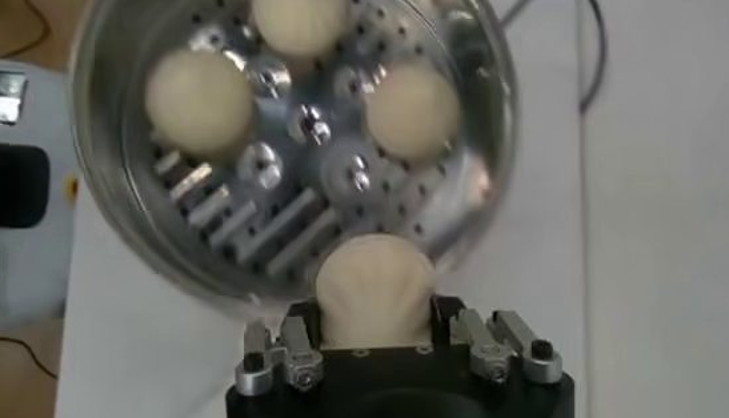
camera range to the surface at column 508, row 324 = 18.0 cm
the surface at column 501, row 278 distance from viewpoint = 54.0 cm
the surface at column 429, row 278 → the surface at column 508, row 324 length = 5.6 cm
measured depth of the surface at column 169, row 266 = 26.9 cm
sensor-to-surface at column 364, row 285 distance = 22.1 cm
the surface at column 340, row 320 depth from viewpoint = 21.6 cm
